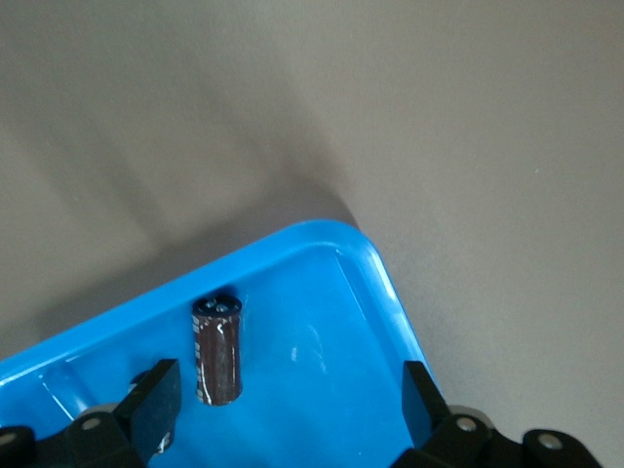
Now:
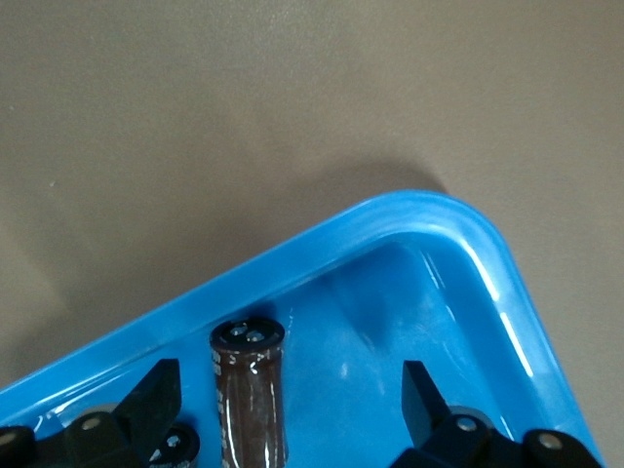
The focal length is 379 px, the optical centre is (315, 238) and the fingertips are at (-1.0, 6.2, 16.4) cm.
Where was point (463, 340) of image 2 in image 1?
[364, 316]
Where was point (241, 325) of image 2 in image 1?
[212, 300]
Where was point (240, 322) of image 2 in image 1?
[211, 298]
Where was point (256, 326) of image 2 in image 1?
[223, 301]
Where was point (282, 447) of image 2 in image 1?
[238, 383]
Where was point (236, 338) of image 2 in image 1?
[209, 309]
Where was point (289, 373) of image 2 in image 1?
[244, 333]
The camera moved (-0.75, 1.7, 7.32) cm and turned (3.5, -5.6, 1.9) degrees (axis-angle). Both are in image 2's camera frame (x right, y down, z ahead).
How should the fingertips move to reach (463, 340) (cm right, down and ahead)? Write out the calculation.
In image 1: (364, 316)
Lens distortion: small
With the camera's turn undone = (364, 316) rotated by (-3.5, 5.6, -1.9) degrees = (406, 340)
Disparity in x = 406 - 463 = -57 px
Pixels from centre = 406 - 315 = 91 px
Depth = (focal length * move right - pixels from centre * move ahead) / disparity = (379 * (-0.75) - 91 * 7.32) / (-57) = (-284.25 - 666.12) / (-57) = -950.37 / (-57) = 16.7 cm
Right of the camera = (x - centre x) * depth / focal length = (463 - 315) * 16.7 / 379 = 6.5 cm
Down from the camera = (y - centre y) * depth / focal length = (340 - 238) * 16.7 / 379 = 4.5 cm
Offset = (right, down, depth) - fingertips = (6.5, 4.5, 16.7) - (-1.0, 6.2, 16.4) = (7.5, -1.7, 0.3) cm
Is that point where the fingertips would close? no
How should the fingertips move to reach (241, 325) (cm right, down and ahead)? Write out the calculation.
In image 1: (212, 300)
Lens distortion: small
With the camera's turn undone = (212, 300) rotated by (-3.5, 5.6, -1.9) degrees = (252, 325)
Disparity in x = 252 - 241 = 11 px
Pixels from centre = 252 - 315 = -63 px
Depth = (focal length * move right - pixels from centre * move ahead) / disparity = (379 * (-0.75) - (-63) * 7.32) / 11 = (-284.25 - (-461.16)) / 11 = 176.91 / 11 = 16.1 cm
Right of the camera = (x - centre x) * depth / focal length = (241 - 315) * 16.1 / 379 = -3.1 cm
Down from the camera = (y - centre y) * depth / focal length = (325 - 238) * 16.1 / 379 = 3.7 cm
Offset = (right, down, depth) - fingertips = (-3.1, 3.7, 16.1) - (-1.0, 6.2, 16.4) = (-2.1, -2.5, -0.3) cm
Is that point where the fingertips would close? no
